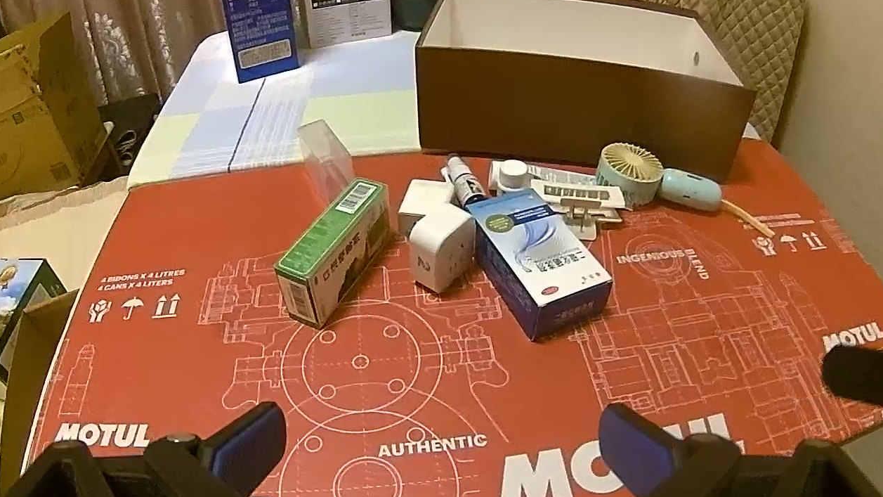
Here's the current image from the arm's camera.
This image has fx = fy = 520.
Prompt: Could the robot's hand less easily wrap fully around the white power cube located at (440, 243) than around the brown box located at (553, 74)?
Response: no

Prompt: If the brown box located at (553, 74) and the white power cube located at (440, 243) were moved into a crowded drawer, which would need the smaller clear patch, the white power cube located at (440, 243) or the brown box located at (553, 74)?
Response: the white power cube

